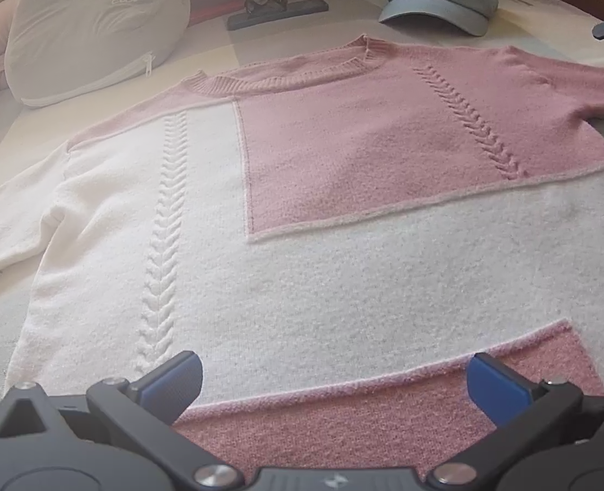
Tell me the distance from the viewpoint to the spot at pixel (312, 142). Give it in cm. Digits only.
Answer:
29.6
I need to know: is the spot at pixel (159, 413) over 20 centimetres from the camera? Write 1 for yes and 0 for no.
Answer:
0
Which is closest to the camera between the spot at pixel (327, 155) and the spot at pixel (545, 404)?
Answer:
spot at pixel (545, 404)
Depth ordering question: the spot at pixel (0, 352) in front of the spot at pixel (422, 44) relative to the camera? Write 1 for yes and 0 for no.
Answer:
1
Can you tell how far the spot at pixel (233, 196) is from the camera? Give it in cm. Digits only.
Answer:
26.5
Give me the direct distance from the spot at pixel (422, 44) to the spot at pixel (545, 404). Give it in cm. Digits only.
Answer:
47.6
